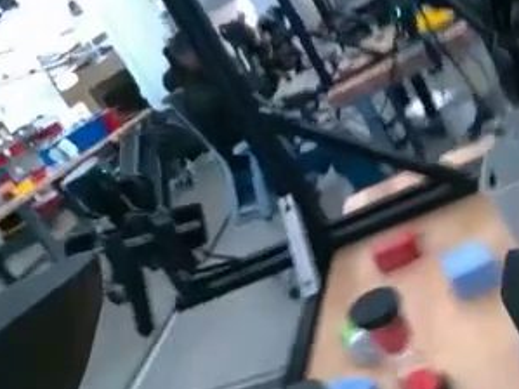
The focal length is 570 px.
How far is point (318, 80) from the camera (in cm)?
214.1
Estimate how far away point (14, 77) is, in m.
4.732
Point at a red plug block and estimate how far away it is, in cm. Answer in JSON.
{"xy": [394, 252], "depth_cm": 70.0}
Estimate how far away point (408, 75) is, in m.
1.875
